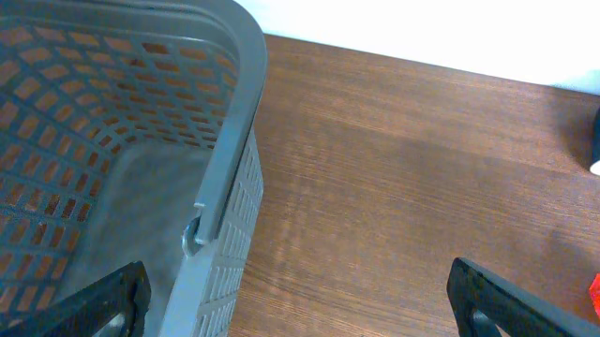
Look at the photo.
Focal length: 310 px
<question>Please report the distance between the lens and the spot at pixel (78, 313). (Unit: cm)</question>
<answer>6.7 cm.</answer>
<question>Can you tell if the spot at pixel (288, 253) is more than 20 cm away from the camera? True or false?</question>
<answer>True.</answer>
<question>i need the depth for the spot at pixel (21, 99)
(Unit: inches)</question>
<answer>11.8 in.</answer>
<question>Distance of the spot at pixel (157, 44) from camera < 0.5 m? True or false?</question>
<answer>True.</answer>
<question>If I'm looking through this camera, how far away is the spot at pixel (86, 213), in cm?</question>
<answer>42.6 cm.</answer>
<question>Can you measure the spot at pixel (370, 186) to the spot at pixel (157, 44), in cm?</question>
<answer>32.9 cm.</answer>
